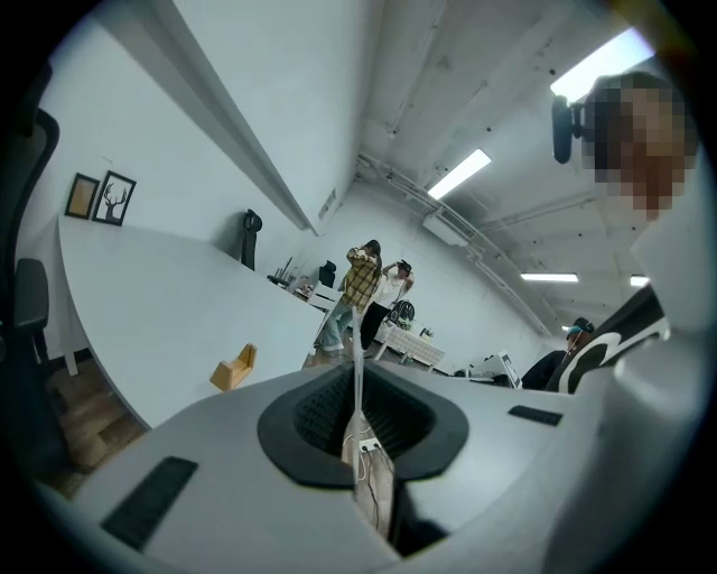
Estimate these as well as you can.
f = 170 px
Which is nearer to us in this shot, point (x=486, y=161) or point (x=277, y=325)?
Point (x=277, y=325)
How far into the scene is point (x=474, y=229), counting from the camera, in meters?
Approximately 2.52 m
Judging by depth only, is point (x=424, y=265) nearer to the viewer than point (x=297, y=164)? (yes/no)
No
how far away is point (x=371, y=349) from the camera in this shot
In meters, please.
Approximately 2.97 m
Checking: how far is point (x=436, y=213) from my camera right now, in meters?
Approximately 2.71 m
